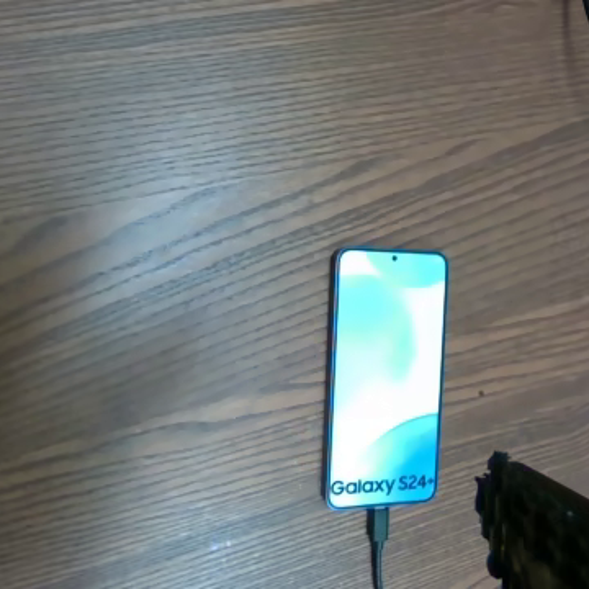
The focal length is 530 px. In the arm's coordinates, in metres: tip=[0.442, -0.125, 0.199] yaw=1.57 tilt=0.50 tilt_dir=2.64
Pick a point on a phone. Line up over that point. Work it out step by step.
Phone: pixel (390, 280)
Spot straight below the gripper: (138, 348)
Error right in the picture ≈ 0.148 m
Error up in the picture ≈ 0.039 m
Picture right, in the arm's axes = (cos(yaw), sin(yaw)) = (cos(1.57), sin(1.57)) = (0.001, 1.000)
Picture up, in the arm's axes = (-sin(yaw), cos(yaw)) = (-1.000, 0.001)
Move = error right × picture right + error up × picture up = 0.148 × (0.001, 1.000) + 0.039 × (-1.000, 0.001) = (-0.039, 0.148) m
Target = tip + move = (0.442, -0.125) + (-0.039, 0.148) = (0.403, 0.023) m
Length of the move = √((-0.039)² + 0.148²) = 0.153 m
Lined up to begin with (within 0.02 m)? 0.153 ≥ 0.02, so no
